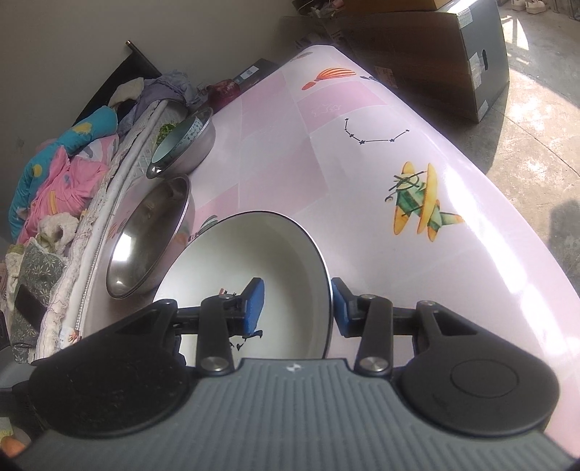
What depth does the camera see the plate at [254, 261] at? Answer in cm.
18.5 centimeters.

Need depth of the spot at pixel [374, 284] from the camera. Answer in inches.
6.3 inches.

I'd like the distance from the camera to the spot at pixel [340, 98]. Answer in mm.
311 millimeters.

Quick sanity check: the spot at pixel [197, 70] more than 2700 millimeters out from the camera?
Nope.

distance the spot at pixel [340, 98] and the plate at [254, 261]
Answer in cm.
23.6 centimeters.

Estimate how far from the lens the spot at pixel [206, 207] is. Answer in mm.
340 millimeters.

